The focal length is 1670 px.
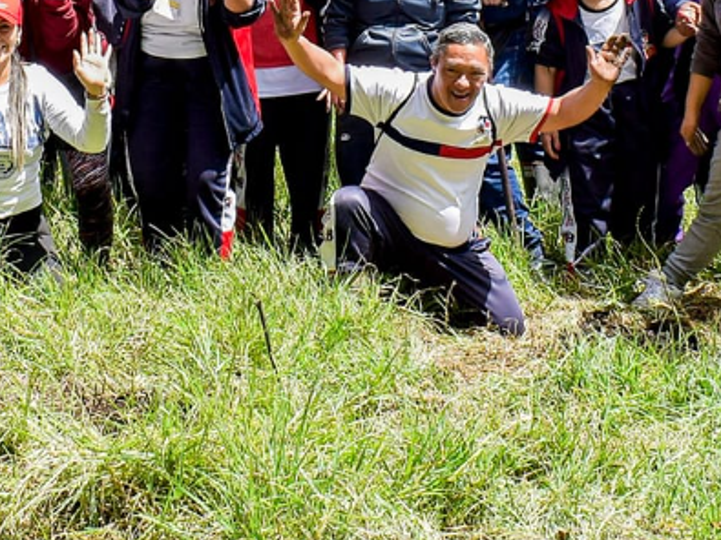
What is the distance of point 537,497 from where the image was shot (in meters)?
4.26

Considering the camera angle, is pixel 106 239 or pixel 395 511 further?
pixel 106 239

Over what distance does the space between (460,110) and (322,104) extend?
816 millimetres

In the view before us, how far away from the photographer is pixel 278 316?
5091 mm

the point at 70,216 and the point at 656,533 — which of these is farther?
the point at 70,216

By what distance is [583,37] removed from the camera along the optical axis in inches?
255

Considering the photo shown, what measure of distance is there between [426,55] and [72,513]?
251 centimetres

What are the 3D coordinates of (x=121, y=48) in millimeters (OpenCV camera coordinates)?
(-864, -805, 5974)

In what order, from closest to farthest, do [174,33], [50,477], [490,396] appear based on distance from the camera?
[50,477] < [490,396] < [174,33]

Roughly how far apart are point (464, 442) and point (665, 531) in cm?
54

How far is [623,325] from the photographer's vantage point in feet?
18.9

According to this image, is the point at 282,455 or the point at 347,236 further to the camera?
the point at 347,236

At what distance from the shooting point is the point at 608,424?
474 centimetres

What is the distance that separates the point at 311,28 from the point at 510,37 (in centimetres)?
76

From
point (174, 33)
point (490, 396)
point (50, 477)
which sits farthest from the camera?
point (174, 33)

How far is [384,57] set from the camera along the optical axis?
19.5ft

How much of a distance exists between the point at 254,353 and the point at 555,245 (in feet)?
7.41

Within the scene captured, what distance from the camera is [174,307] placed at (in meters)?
5.16

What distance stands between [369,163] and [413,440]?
5.99 ft

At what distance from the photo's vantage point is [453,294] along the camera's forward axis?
5.72 m

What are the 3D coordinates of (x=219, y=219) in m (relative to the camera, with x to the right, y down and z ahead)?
(-0.50, -0.18, 5.98)

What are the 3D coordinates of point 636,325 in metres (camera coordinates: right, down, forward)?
(0.91, 0.18, 5.76)

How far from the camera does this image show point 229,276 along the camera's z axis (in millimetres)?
5358
